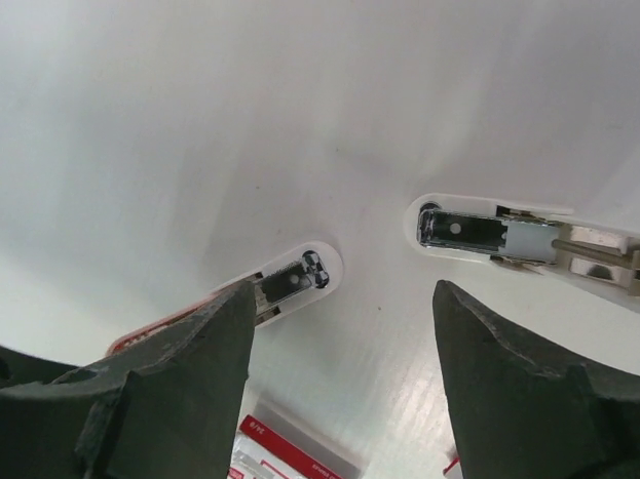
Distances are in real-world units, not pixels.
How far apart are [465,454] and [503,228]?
0.092 meters

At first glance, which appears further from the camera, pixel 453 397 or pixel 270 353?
pixel 270 353

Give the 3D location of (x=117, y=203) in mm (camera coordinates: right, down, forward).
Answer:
(-117, -21, 264)

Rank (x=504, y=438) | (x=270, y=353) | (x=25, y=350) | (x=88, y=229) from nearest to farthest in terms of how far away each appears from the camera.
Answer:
1. (x=504, y=438)
2. (x=270, y=353)
3. (x=88, y=229)
4. (x=25, y=350)

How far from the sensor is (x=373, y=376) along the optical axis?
0.216 meters

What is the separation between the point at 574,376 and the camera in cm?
6.9

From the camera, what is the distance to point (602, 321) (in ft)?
0.567

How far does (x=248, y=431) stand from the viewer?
0.232 meters

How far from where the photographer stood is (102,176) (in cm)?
26.6

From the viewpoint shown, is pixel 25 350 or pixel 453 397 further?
pixel 25 350

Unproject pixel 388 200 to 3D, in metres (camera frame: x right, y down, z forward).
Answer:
(0.032, -0.018, 0.201)

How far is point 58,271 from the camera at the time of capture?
0.291 m

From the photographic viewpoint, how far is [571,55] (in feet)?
0.543

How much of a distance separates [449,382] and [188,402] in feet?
0.241

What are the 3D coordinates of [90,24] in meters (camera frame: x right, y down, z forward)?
(-0.128, -0.121, 0.254)

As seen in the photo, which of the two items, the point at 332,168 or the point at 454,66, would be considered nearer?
the point at 454,66

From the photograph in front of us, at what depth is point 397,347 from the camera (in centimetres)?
20.9

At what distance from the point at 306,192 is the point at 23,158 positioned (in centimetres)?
19.7

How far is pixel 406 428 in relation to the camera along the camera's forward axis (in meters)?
0.213

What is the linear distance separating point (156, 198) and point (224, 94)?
0.071 meters

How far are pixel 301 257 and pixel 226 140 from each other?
0.073 m

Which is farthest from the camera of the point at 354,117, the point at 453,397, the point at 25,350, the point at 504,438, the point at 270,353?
the point at 25,350

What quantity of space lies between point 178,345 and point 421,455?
6.52 inches
